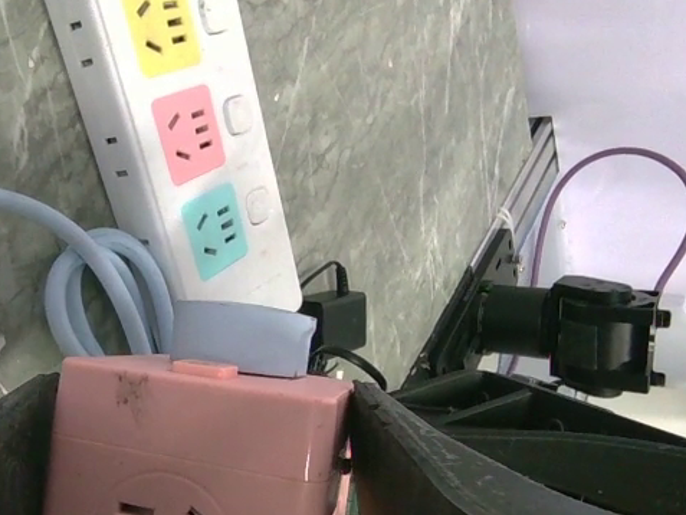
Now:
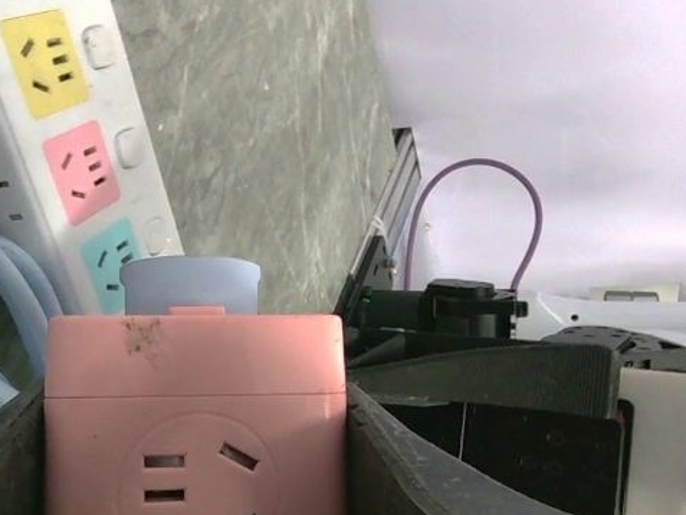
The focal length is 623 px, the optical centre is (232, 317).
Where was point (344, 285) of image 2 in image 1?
[462, 277]
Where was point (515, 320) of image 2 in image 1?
[654, 330]
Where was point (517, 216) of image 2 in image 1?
[668, 211]
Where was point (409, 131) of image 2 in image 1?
[548, 120]
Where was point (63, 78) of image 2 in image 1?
[177, 40]
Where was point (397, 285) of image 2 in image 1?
[522, 281]
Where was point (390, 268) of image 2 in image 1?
[515, 264]
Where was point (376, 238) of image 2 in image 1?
[501, 231]
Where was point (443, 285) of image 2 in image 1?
[572, 286]
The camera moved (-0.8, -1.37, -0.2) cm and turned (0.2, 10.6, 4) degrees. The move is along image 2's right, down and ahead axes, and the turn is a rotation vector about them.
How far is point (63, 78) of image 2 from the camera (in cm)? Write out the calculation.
Same point in image 1: (177, 40)
Lens distortion: small
With the camera's turn undone = (177, 40) rotated by (-0.2, -10.6, -4) degrees = (38, 41)
Disparity in y = 41 − 78 = -37 px
Pixels from centre = 41 − 317 = -276 px
Depth = (focal length × move down − pixels from centre × move ahead) / disparity = (623 × (-1.37) − (-276) × (-0.2)) / (-37) = (-853.51 − 55.2) / (-37) = -908.71 / (-37) = 24.6 cm
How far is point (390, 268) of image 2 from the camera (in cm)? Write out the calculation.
Same point in image 1: (515, 264)
Lens distortion: small
With the camera's turn undone = (515, 264) rotated by (-0.2, -10.6, -4) degrees = (381, 255)
Disparity in y = 255 − 268 = -13 px
Pixels from centre = 255 − 317 = -62 px
Depth = (focal length × move down − pixels from centre × move ahead) / disparity = (623 × (-1.37) − (-62) × (-0.2)) / (-13) = (-853.51 − 12.4) / (-13) = -865.91 / (-13) = 66.6 cm
